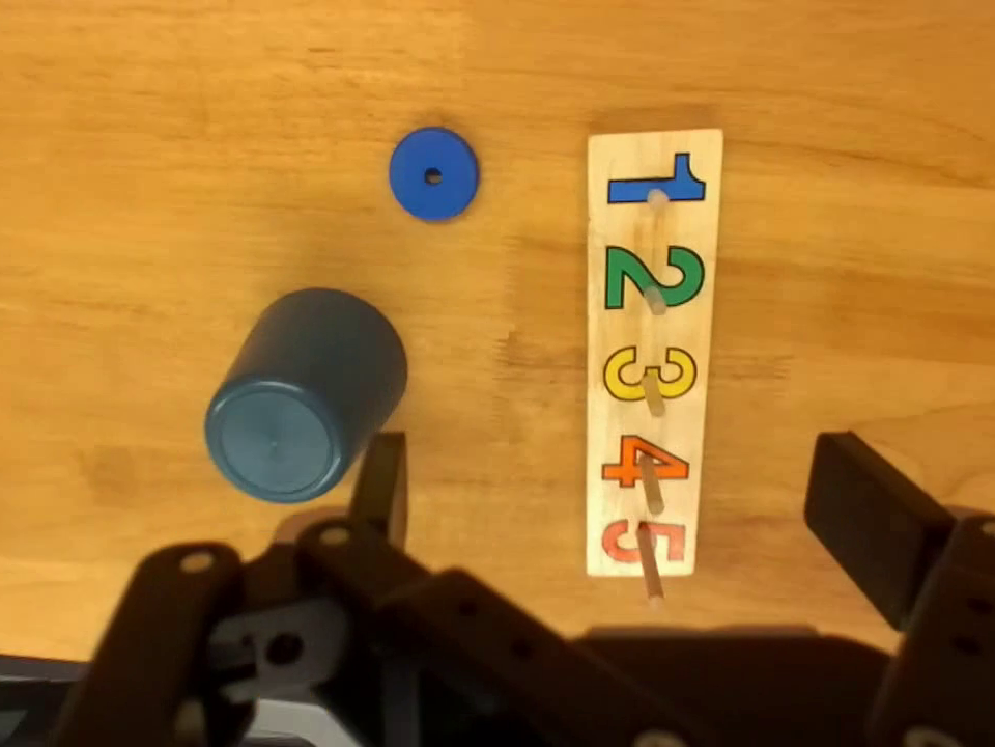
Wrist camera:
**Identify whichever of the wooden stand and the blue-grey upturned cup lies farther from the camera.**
The wooden stand

